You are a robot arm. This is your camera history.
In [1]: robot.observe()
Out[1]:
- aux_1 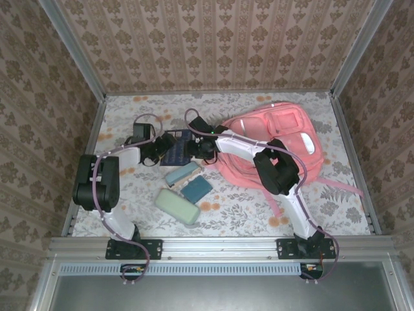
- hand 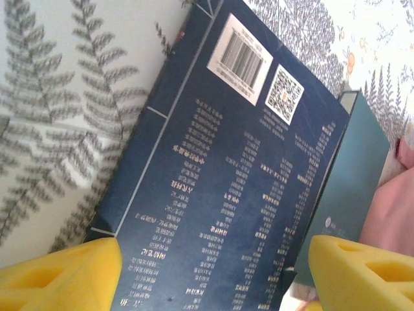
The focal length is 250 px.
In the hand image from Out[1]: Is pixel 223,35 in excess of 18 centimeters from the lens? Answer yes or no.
No.

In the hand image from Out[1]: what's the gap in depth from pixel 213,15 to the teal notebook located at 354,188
9.3 centimeters.

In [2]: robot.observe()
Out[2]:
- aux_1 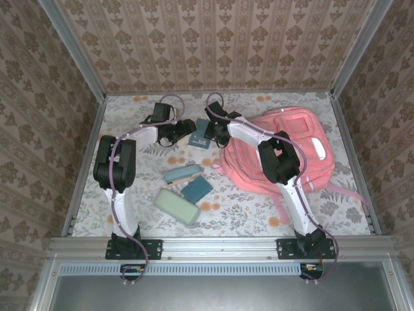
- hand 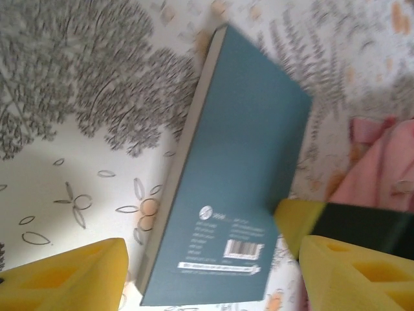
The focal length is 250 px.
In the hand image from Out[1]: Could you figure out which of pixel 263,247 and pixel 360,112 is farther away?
Pixel 360,112.

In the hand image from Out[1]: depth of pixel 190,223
11.2 centimeters.

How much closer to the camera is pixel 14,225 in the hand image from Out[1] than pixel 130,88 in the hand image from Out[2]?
3.6 centimeters.

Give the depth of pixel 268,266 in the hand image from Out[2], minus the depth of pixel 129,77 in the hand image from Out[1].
6.6 centimeters.

